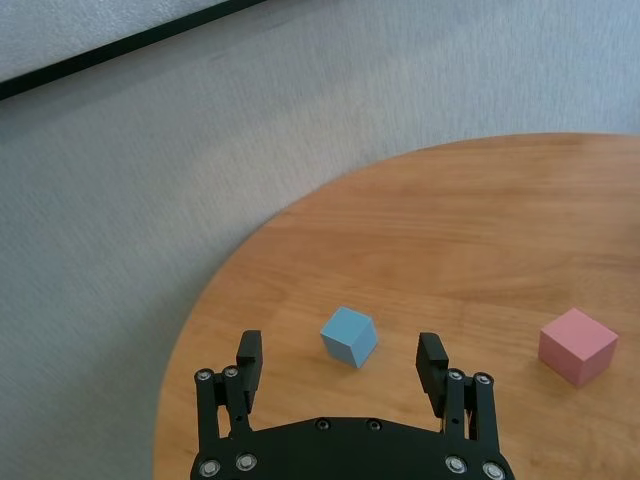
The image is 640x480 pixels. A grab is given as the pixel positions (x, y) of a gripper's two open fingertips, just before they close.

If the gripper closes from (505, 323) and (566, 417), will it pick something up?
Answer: No

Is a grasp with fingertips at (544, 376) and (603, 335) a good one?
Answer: Yes

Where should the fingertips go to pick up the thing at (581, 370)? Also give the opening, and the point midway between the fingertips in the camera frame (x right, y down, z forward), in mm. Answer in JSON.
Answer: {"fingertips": [[526, 355], [626, 355]], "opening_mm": 57, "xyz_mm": [172, 74, 258]}

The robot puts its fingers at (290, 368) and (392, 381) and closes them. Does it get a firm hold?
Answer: No

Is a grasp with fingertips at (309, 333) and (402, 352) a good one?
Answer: Yes

